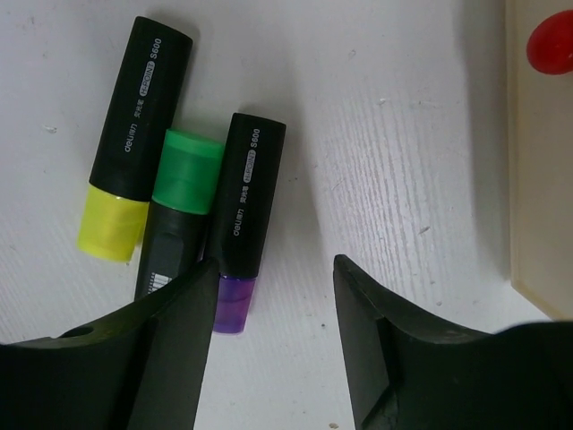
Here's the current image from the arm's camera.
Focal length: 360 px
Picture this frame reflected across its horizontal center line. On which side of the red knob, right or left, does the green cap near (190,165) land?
Left
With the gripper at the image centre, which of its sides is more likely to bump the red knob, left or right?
Right
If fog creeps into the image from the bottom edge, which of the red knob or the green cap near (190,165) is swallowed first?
The green cap
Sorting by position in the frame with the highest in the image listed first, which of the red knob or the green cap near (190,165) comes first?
The red knob
